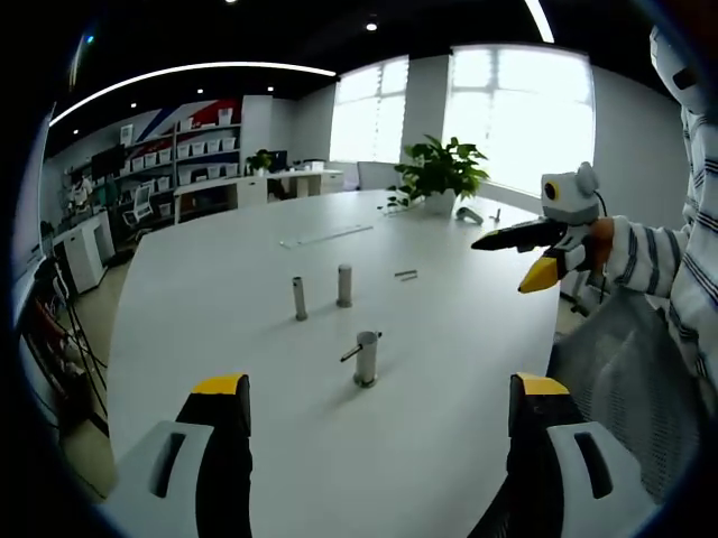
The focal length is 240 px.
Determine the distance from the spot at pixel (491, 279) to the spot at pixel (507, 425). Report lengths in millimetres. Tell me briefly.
Around 350mm.
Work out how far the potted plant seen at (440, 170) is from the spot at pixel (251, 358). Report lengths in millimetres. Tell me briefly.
Somewhere around 938mm.
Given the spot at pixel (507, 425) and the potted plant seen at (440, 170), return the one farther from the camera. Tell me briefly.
My answer is the potted plant seen at (440, 170).
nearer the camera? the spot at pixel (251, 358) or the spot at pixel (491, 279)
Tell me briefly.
The spot at pixel (251, 358).
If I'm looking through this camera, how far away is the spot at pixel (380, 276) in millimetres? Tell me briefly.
459mm.
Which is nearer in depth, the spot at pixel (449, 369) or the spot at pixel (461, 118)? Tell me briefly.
Pretty sure it's the spot at pixel (449, 369).
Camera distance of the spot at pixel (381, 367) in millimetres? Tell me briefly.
Roughly 262mm.
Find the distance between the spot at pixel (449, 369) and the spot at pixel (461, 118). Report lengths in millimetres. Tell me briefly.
Straight line: 2858mm.
